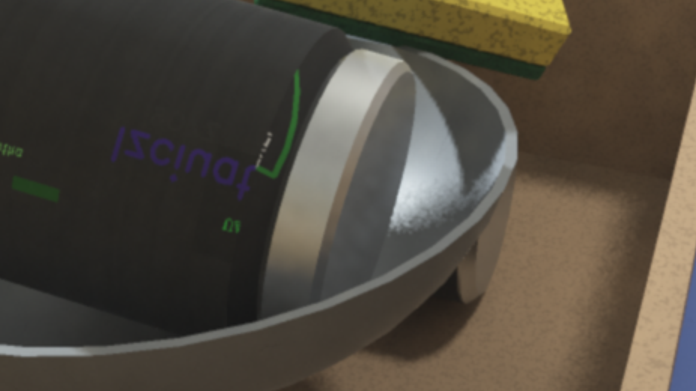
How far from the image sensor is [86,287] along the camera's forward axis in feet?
1.034

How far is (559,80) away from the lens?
0.515 m

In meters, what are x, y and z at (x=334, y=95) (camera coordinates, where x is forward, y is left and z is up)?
(0.299, 0.003, 0.023)

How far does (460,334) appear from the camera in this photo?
438 millimetres

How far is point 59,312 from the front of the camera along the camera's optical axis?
377 millimetres

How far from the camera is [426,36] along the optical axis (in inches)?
16.17

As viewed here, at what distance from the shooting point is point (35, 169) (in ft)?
0.985

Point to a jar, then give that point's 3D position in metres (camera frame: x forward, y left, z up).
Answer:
(166, 149), at (0.294, 0.040, 0.010)

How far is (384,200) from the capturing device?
34.3 centimetres

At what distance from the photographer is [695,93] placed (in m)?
0.338
